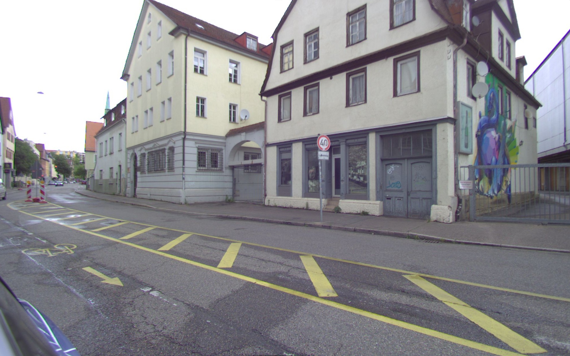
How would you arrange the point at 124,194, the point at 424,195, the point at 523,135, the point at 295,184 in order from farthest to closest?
the point at 124,194 > the point at 523,135 > the point at 295,184 > the point at 424,195

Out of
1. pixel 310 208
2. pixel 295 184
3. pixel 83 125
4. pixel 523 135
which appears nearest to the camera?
pixel 310 208

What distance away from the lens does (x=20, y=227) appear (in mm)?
9771

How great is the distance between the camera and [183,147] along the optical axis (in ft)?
62.6

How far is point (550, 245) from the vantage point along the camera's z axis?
7.03m

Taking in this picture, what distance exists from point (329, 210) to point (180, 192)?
32.7 feet

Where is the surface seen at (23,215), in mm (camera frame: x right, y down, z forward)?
(-11675, 1698, 13442)

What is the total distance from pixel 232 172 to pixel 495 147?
50.7ft

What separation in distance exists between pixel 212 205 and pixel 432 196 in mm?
12476

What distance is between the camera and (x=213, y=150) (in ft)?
67.7

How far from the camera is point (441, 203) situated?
10.6m

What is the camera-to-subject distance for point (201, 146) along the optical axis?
65.4 feet

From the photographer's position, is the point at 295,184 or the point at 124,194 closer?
the point at 295,184

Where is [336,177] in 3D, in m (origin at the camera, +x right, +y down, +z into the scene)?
(2.80, 0.01, 14.84)

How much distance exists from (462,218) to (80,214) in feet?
54.2

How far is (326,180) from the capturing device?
14382mm

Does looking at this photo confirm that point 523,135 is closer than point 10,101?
Yes

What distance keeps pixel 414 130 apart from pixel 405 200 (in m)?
2.70

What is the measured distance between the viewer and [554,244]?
23.2 ft

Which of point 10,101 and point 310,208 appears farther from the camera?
point 10,101

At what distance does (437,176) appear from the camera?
10766 millimetres

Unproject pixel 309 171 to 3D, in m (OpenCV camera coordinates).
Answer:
(1.51, -0.30, 15.50)

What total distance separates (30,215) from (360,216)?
14.6 meters
